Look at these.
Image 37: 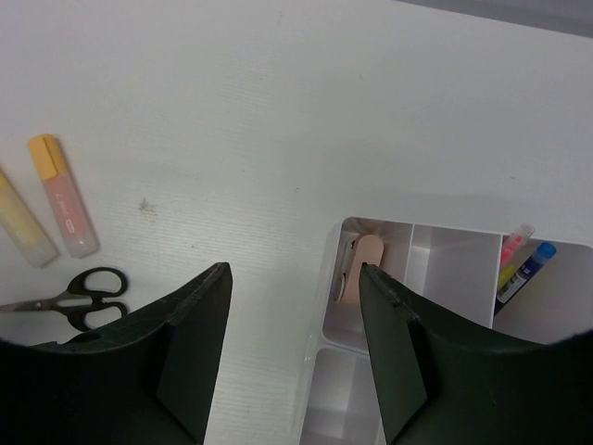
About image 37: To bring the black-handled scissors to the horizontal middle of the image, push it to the right.
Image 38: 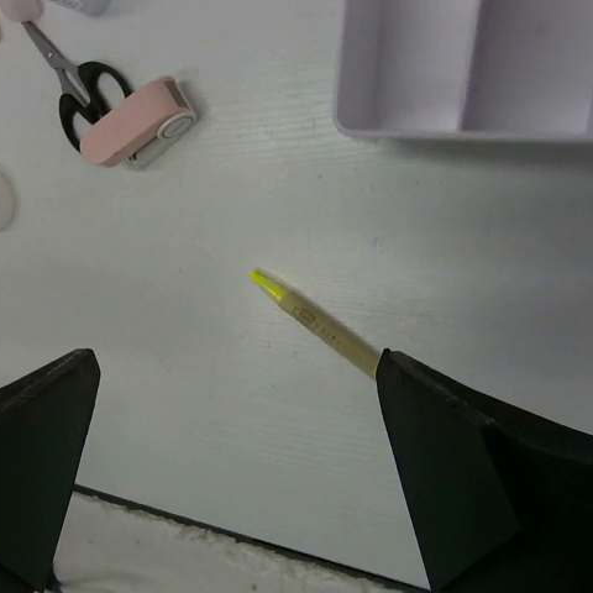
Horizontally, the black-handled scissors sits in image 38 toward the left.
